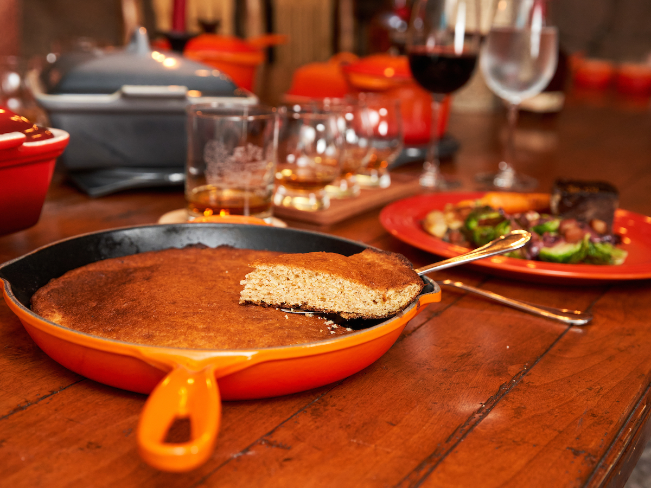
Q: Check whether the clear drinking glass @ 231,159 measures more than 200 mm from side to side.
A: nope
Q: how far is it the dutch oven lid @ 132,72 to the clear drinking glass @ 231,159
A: about 201 mm
